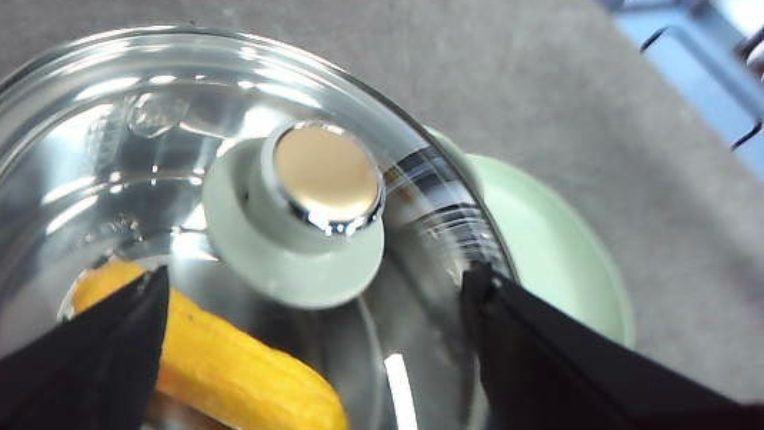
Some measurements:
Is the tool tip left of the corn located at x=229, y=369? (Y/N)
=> N
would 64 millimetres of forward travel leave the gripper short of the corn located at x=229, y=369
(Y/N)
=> Y
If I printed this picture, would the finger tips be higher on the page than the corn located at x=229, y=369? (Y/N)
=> Y
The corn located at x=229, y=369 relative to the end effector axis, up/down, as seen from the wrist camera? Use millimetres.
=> down 101
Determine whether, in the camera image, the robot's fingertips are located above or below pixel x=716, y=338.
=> above
